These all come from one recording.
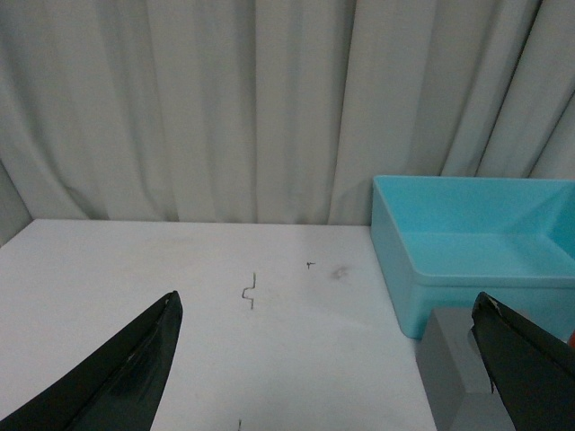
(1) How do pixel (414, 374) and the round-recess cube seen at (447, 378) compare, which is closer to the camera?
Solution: round-recess cube seen at (447, 378)
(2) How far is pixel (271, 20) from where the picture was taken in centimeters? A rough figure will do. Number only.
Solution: 42
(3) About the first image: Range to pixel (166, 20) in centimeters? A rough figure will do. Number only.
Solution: 42
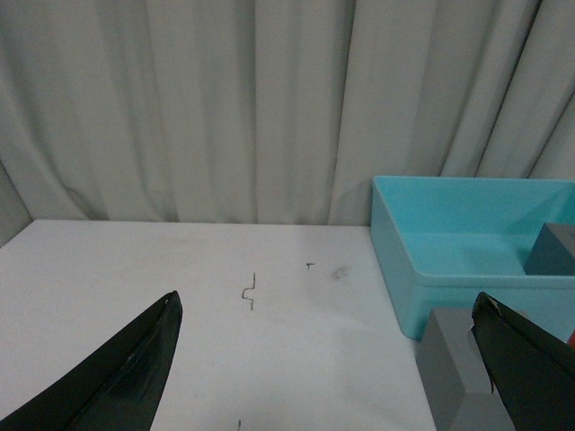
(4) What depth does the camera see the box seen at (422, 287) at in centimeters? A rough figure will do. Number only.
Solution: 36
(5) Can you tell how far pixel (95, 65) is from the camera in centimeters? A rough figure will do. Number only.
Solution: 45
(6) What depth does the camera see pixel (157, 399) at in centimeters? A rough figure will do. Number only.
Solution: 9
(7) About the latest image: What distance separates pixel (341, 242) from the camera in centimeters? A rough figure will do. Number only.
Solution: 57
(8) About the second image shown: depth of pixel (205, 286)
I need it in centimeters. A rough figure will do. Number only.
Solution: 48
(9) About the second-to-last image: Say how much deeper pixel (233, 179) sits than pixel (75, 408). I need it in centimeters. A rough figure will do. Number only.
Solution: 50
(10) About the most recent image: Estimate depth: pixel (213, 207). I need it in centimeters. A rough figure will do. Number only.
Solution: 60
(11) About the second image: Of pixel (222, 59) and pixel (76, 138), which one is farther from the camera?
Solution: pixel (76, 138)
